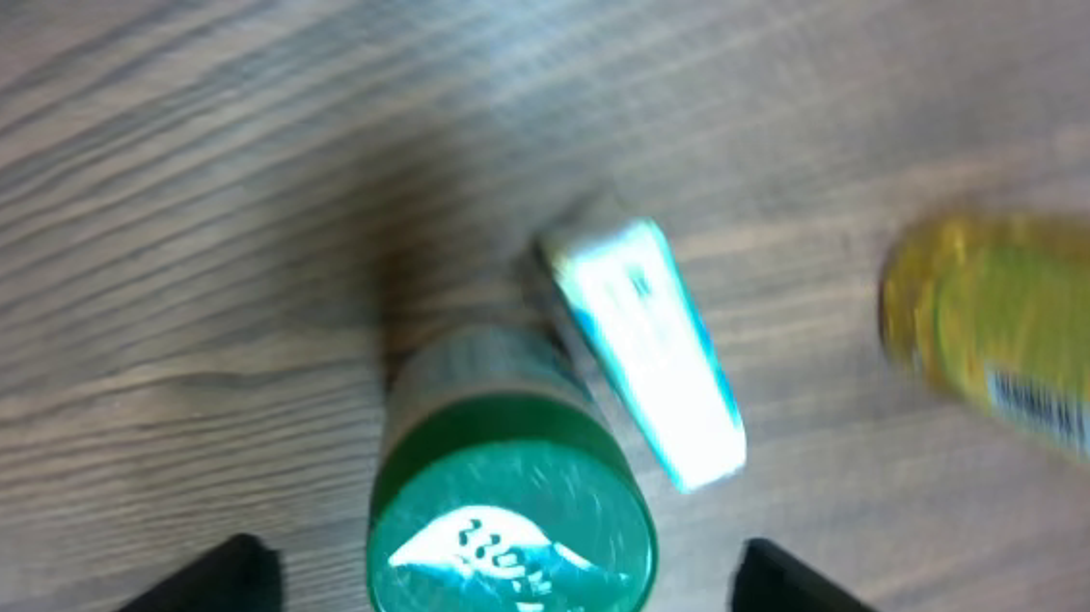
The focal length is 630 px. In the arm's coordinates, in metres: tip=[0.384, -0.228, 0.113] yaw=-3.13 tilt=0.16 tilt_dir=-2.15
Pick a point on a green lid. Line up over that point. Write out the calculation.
Green lid: at (514, 541)
Spot straight below the gripper: (473, 466)
Offset right in the image: about 0.009 m
Offset up in the image: about -0.016 m
Image right, in the arm's axes = (cos(yaw), sin(yaw)) = (cos(-3.13), sin(-3.13)) = (-1.000, -0.012)
Image up, in the arm's axes = (-sin(yaw), cos(yaw)) = (0.012, -1.000)
Move = offset right * image right + offset up * image up = 0.009 * (-1.000, -0.012) + (-0.016) * (0.012, -1.000) = (-0.009, 0.016) m
New position = tip + move = (0.384, -0.228) + (-0.009, 0.016) = (0.375, -0.212) m
Distance to move = sqrt((-0.009)^2 + 0.016^2) = 0.018 m
Lined up to begin with (within 0.02 m)? 0.018 < 0.02, so yes
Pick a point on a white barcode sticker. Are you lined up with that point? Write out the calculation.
White barcode sticker: at (1054, 414)
Spot straight below the gripper: (473, 466)
Offset right in the image: about 0.150 m
Offset up in the image: about -0.002 m
Image right, in the arm's axes = (cos(yaw), sin(yaw)) = (cos(-3.13), sin(-3.13)) = (-1.000, -0.012)
Image up, in the arm's axes = (-sin(yaw), cos(yaw)) = (0.012, -1.000)
Move = offset right * image right + offset up * image up = 0.150 * (-1.000, -0.012) + (-0.002) * (0.012, -1.000) = (-0.150, 0.000) m
New position = tip + move = (0.384, -0.228) + (-0.150, 0.000) = (0.234, -0.228) m
Distance to move = sqrt((-0.150)^2 + 0.000^2) = 0.150 m
Lined up (within 0.02 m)? 0.150 >= 0.02, so no
